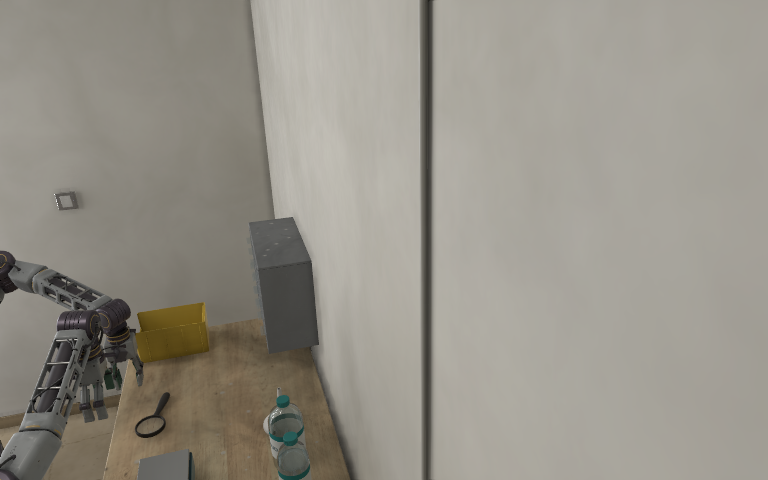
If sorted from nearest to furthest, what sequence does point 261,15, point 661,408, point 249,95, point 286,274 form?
point 661,408, point 286,274, point 261,15, point 249,95

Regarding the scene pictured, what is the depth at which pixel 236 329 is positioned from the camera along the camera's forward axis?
2.127 metres

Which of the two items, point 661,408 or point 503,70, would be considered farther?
point 503,70

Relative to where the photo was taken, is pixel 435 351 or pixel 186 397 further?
pixel 186 397

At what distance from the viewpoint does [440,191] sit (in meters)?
0.569

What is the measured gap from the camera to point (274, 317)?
171.6 cm

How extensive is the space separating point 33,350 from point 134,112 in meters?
1.343

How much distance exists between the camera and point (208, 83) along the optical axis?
2626 millimetres

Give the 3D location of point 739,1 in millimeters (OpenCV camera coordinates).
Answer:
(141, -95, 222)

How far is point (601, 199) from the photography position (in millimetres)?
323

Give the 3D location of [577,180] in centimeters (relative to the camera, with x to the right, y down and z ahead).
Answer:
(11.8, -3.6, 34.2)

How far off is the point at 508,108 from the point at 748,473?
0.878 feet

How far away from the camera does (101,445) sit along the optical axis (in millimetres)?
2814

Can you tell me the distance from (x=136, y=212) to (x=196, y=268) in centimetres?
41.3

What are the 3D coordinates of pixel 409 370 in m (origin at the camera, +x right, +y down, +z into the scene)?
(0.036, 0.182, 0.779)

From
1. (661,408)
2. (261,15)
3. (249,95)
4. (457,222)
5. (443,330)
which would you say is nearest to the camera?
(661,408)

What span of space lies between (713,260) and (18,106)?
2.860m

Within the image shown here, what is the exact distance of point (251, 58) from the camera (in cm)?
263.9

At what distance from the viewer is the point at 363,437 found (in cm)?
122.4

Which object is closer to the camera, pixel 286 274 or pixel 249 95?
pixel 286 274

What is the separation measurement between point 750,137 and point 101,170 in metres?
2.837

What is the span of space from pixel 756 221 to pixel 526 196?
184 millimetres

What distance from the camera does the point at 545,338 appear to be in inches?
15.98
